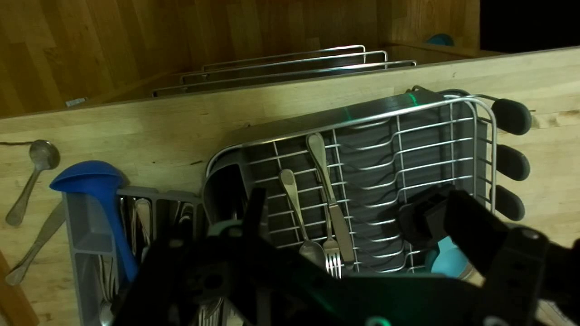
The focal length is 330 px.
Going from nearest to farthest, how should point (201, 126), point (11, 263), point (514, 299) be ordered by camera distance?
point (514, 299)
point (201, 126)
point (11, 263)

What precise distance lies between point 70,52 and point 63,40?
48mm

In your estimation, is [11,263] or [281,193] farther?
[11,263]

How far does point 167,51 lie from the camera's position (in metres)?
1.324

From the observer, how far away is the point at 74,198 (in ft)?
1.685

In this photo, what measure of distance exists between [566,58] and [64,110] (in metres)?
0.743

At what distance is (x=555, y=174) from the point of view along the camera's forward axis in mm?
554

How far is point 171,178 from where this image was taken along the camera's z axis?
1.763 ft

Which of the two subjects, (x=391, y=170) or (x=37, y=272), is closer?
(x=391, y=170)

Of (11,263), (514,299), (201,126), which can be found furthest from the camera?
(11,263)

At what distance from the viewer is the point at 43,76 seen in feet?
4.430

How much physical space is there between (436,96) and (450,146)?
0.354 feet

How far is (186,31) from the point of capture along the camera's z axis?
1296 millimetres

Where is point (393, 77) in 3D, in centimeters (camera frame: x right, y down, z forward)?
(14.7, -12.7, 48.4)

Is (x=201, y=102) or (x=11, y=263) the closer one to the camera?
(x=201, y=102)

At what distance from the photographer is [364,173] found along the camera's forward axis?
19.46 inches

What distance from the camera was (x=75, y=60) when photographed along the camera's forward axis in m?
1.331

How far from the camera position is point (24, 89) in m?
1.366

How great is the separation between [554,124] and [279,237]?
467 millimetres

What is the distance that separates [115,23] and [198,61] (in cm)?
33.4

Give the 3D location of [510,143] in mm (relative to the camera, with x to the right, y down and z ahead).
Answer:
(351, -33, 534)

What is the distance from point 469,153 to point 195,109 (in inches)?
15.95

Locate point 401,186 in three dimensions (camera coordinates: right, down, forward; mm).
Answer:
(165, 33, 502)
